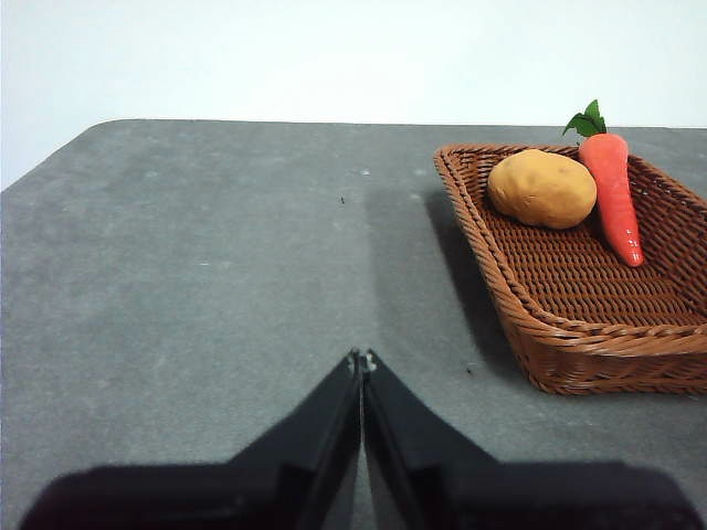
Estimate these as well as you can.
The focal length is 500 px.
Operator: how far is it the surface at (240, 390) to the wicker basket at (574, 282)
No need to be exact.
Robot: 10in
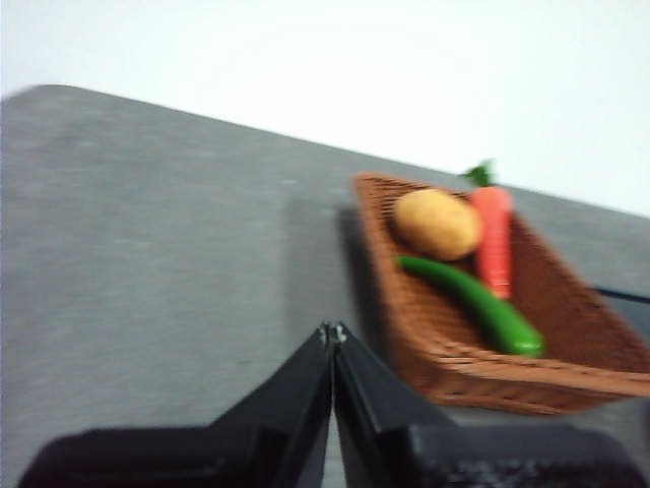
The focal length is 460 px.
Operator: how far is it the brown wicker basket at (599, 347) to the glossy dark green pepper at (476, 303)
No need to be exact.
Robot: 4in
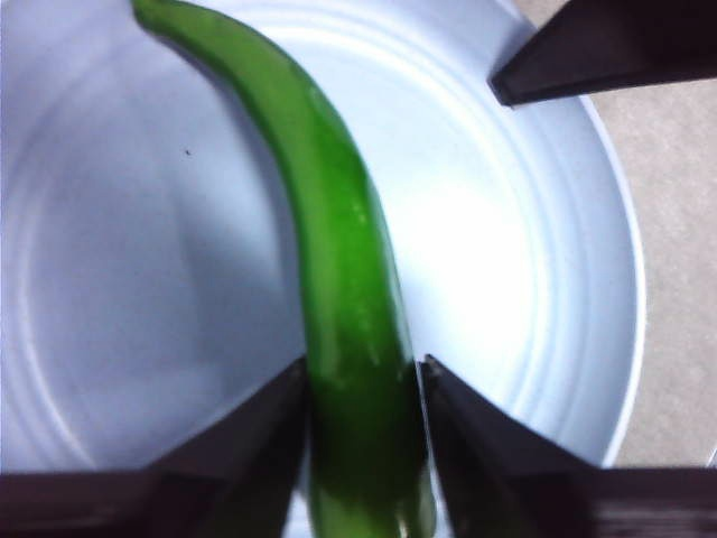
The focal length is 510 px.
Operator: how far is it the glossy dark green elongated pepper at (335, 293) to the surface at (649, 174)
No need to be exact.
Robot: 9in
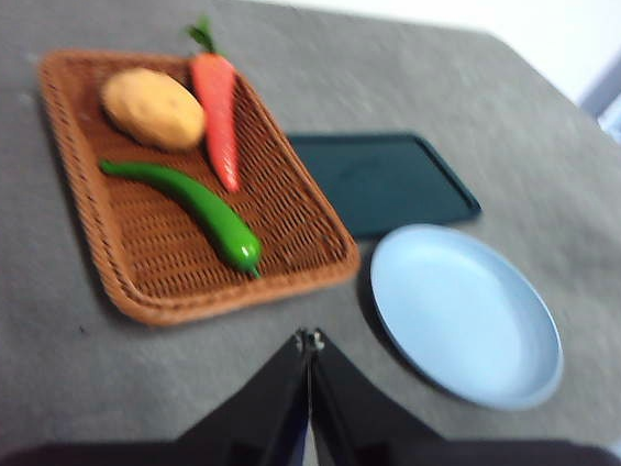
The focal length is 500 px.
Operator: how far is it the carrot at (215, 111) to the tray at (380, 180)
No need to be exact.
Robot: 8in
